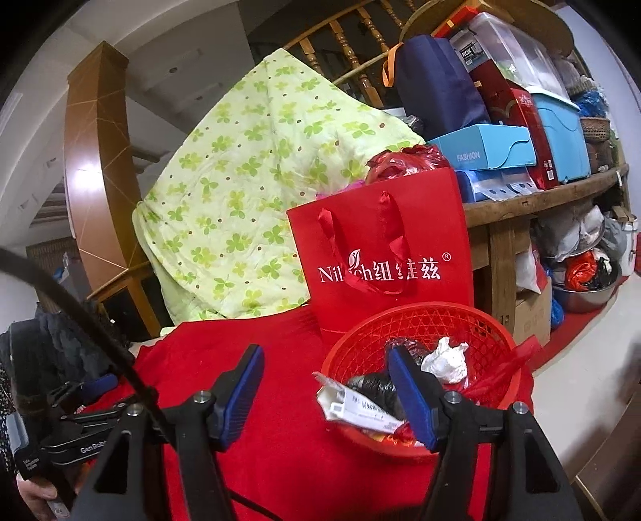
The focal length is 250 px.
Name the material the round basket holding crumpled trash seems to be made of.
Plastic

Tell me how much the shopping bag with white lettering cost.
Can't tell from the photo.

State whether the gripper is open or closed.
The gripper is open.

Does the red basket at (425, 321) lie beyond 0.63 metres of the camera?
no

